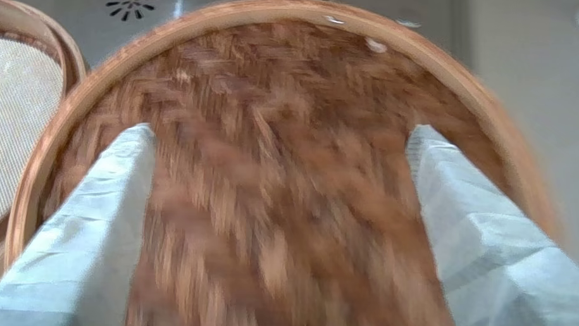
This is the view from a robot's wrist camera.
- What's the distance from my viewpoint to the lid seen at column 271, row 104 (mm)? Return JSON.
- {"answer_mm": 254}
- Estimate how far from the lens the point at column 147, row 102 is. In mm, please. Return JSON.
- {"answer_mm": 256}
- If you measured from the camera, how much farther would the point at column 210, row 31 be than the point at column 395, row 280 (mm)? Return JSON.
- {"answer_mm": 78}
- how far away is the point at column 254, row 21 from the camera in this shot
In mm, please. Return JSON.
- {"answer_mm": 285}
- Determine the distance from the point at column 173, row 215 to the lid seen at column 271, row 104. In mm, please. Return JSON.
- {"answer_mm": 91}
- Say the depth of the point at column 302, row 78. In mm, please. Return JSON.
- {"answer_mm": 264}
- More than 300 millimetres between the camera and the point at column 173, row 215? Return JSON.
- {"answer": false}
